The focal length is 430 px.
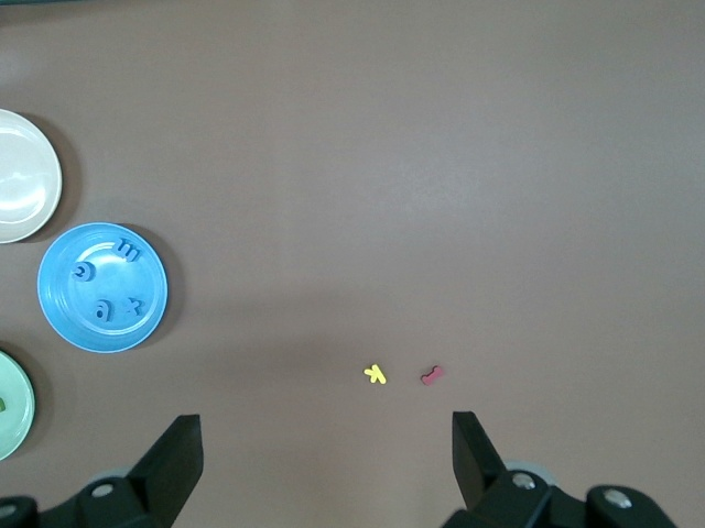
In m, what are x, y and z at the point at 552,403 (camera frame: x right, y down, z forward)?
(0.307, 0.214, 0.659)

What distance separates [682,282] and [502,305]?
0.273 metres

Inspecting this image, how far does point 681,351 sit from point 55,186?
0.979m

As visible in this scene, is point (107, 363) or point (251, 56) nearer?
point (251, 56)

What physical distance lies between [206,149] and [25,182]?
0.280 meters

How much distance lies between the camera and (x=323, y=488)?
67.9cm

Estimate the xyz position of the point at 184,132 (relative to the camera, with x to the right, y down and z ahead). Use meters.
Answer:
(-0.256, -0.201, 0.638)

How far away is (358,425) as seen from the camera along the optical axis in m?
0.668

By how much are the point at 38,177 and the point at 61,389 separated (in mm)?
335

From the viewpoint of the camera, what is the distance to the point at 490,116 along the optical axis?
626 millimetres

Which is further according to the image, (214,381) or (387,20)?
(214,381)

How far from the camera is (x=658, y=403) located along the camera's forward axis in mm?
654

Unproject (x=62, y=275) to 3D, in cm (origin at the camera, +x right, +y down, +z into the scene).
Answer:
(-44.9, 1.5, 64.8)

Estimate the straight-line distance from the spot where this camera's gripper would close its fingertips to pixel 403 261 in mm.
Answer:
494

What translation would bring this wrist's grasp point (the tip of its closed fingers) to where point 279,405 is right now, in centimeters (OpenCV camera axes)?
(-10.8, 16.0, 50.5)

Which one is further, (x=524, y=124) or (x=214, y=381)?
(x=214, y=381)

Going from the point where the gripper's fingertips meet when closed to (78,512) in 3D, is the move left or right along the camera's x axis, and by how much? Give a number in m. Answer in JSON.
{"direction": "left", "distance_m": 0.053}

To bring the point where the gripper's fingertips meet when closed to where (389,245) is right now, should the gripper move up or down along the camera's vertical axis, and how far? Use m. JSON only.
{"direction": "up", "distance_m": 0.090}

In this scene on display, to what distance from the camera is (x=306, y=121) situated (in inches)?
24.90

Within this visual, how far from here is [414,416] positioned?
665mm

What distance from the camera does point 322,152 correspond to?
636mm

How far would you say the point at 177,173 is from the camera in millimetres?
643

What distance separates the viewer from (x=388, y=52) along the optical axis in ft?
2.039

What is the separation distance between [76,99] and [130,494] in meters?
0.717

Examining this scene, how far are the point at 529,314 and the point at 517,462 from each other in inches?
9.37
